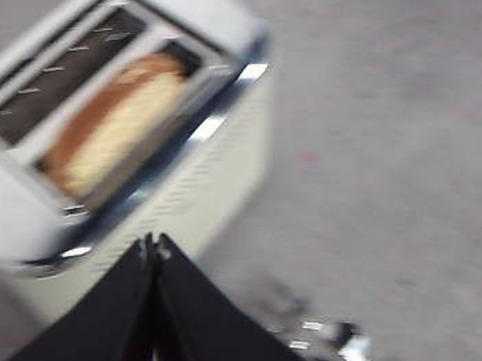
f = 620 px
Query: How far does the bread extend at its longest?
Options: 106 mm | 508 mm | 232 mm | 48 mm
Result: 106 mm
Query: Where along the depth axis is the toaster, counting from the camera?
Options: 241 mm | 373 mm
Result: 373 mm
